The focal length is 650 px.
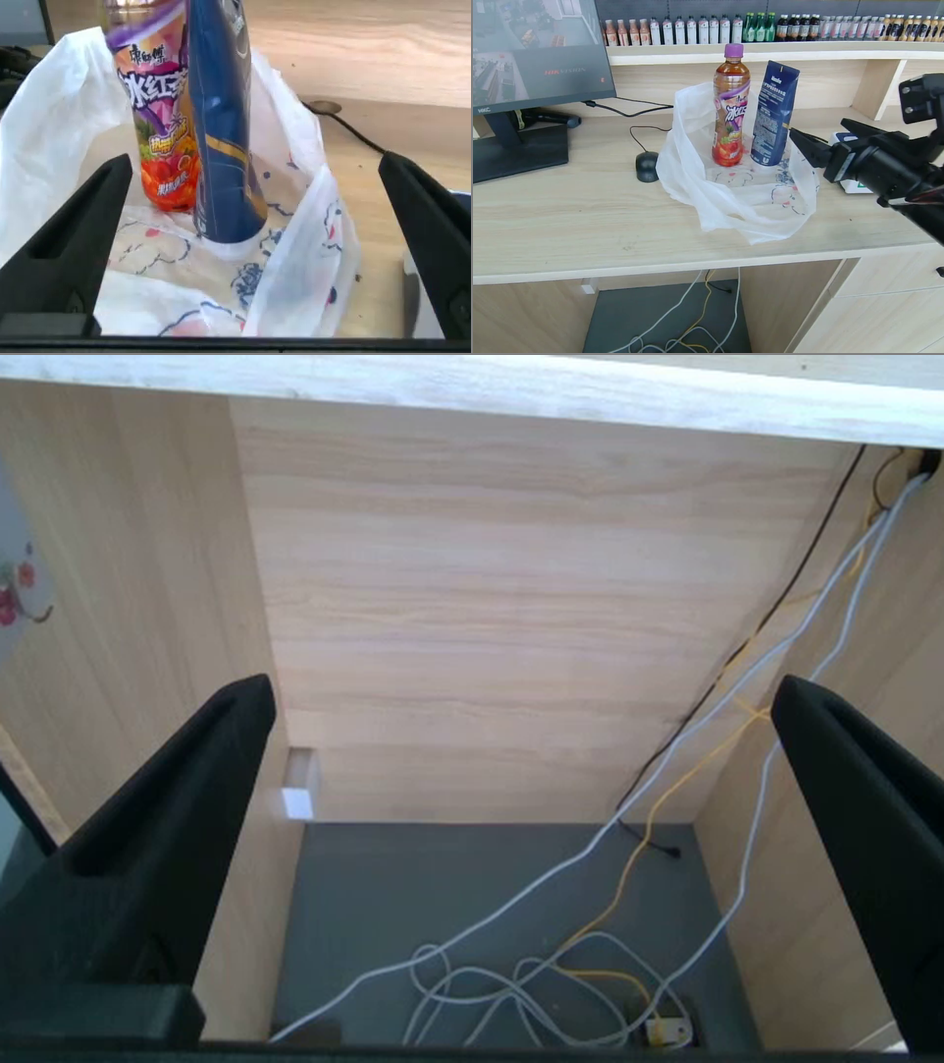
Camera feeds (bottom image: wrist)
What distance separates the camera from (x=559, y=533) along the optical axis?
796 millimetres

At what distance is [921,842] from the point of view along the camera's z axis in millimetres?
88

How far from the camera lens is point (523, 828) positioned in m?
1.197

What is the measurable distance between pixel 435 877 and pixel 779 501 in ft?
2.544

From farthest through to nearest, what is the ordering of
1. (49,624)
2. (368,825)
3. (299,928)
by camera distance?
(368,825), (299,928), (49,624)

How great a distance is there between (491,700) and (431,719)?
97 millimetres

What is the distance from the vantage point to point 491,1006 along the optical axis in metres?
1.004

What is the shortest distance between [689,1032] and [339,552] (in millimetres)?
887

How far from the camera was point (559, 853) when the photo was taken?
46.15 inches

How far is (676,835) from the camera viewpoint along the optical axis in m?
1.215

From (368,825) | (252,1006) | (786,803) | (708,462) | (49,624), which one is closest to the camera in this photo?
(49,624)

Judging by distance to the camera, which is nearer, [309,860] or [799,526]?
[799,526]

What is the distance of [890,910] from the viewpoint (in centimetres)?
9.4

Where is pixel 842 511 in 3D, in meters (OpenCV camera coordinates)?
(0.445, -0.237, 0.781)

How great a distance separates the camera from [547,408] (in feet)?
0.697

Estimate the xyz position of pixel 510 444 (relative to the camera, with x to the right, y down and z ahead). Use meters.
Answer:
(0.042, -0.287, 0.718)

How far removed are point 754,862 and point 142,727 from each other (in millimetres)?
915

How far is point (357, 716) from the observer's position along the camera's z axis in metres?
0.990

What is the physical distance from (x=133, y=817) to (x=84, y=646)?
399 mm

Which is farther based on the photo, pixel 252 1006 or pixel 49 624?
pixel 252 1006

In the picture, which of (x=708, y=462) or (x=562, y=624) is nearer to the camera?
(x=708, y=462)

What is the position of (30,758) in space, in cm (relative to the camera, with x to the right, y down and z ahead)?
(-27.0, 3.1, 39.8)

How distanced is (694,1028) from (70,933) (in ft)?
3.723
